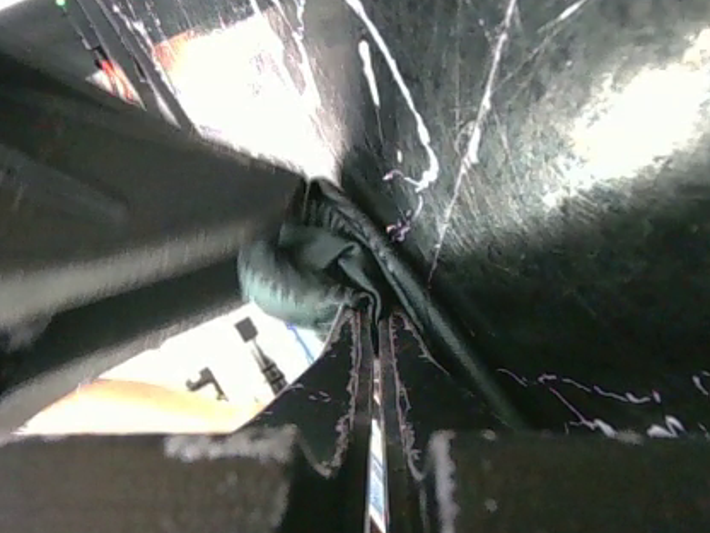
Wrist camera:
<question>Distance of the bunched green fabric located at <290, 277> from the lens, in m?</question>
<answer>0.154m.</answer>
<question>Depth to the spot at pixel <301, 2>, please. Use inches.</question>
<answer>4.2in.</answer>
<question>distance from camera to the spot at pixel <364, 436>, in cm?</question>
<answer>8.2cm.</answer>
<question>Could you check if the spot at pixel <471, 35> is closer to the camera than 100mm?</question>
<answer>Yes.</answer>
